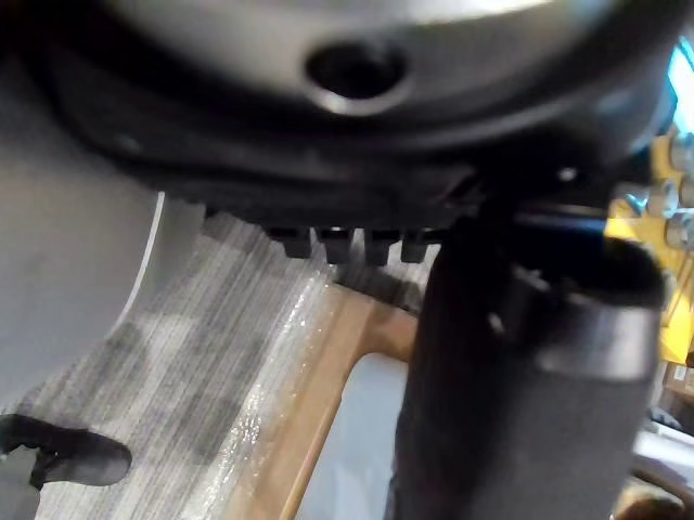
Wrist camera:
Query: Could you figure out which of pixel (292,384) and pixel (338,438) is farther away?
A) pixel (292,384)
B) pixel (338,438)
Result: A)
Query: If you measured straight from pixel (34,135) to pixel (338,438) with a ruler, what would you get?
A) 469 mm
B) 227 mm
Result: A)
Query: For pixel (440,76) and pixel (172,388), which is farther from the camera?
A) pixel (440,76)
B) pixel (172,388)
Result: B)
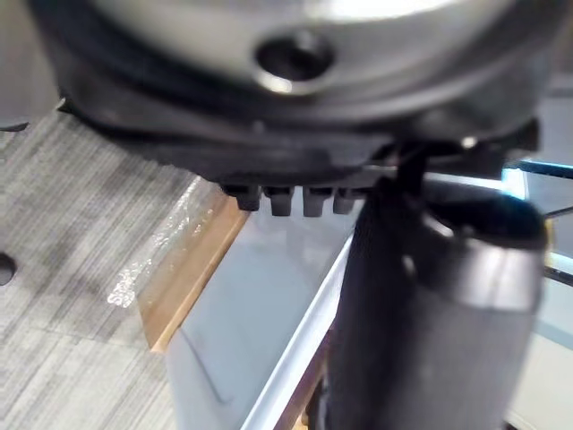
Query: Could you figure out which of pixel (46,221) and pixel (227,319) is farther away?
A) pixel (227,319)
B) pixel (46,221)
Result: B)
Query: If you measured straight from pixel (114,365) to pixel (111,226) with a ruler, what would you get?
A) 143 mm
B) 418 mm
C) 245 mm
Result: B)
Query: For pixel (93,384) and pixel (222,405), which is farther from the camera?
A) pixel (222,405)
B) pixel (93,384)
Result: B)
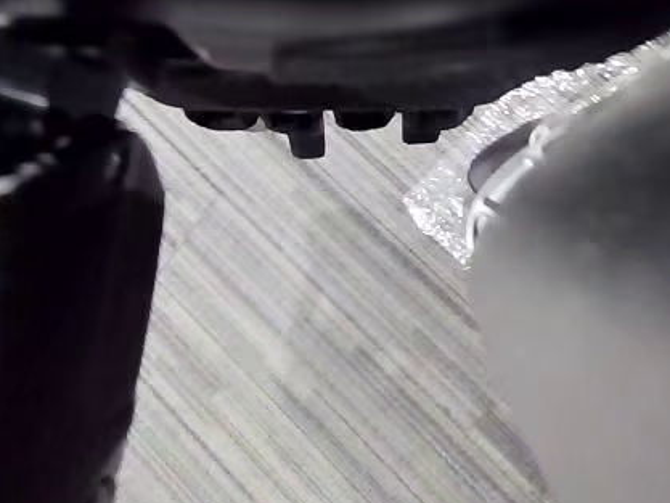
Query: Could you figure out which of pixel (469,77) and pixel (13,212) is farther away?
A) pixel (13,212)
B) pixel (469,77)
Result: B)
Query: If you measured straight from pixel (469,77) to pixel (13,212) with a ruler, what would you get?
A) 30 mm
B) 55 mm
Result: B)
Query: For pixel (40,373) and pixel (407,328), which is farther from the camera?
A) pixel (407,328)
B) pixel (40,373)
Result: A)
